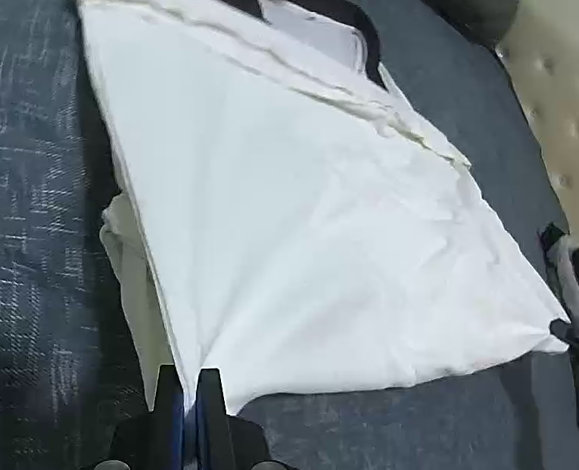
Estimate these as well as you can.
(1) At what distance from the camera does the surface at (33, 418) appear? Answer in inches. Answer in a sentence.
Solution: From the lens, the surface at (33, 418) is about 6.1in away.
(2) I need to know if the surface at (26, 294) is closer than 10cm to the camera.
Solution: nope
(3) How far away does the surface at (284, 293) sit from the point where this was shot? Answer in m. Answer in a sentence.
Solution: In camera coordinates, the surface at (284, 293) has a depth of 0.229m.
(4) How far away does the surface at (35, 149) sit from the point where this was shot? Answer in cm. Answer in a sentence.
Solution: Along the camera's viewing axis, the surface at (35, 149) is 20.0cm out.
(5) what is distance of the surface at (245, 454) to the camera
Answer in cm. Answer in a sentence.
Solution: The surface at (245, 454) has a depth from the camera of 9.5cm.
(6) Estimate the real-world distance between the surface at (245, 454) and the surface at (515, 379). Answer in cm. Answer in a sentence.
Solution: The 3D distance between the surface at (245, 454) and the surface at (515, 379) comes to 57.3cm.
